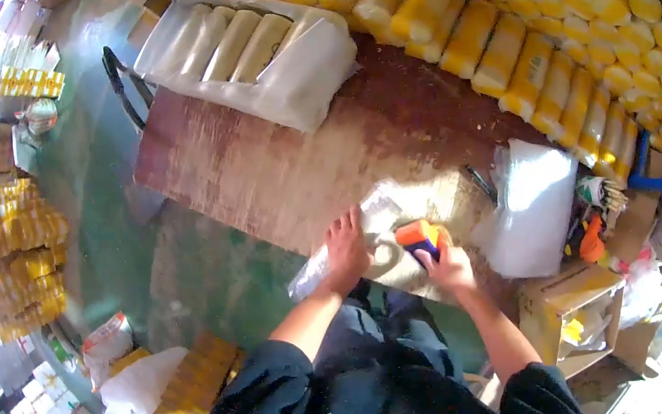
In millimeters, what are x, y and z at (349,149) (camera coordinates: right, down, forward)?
(44, -139, 677)

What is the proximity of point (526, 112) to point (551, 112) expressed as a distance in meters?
0.082

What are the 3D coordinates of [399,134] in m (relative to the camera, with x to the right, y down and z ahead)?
(0.164, -0.178, 0.661)

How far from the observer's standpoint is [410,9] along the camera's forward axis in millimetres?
482

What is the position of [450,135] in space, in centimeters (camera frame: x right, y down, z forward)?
(29.8, -18.3, 65.5)

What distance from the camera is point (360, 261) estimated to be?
563 millimetres

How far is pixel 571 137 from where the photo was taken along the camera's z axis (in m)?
0.544

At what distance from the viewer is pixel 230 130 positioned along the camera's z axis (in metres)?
0.707

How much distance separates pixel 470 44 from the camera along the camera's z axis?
1.817ft

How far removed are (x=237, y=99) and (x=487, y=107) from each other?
2.026 feet

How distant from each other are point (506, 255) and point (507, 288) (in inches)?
5.96

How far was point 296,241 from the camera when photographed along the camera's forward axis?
738 millimetres

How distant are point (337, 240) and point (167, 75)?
0.614 m

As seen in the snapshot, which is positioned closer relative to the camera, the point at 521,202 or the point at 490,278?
the point at 521,202

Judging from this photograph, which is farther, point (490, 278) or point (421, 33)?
point (490, 278)

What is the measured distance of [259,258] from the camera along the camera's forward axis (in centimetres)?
160.2

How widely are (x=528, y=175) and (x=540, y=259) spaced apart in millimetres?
238

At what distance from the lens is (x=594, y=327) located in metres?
0.468

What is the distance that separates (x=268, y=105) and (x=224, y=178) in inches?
10.63

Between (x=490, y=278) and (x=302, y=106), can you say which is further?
(x=490, y=278)

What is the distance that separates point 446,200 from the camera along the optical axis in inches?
26.36
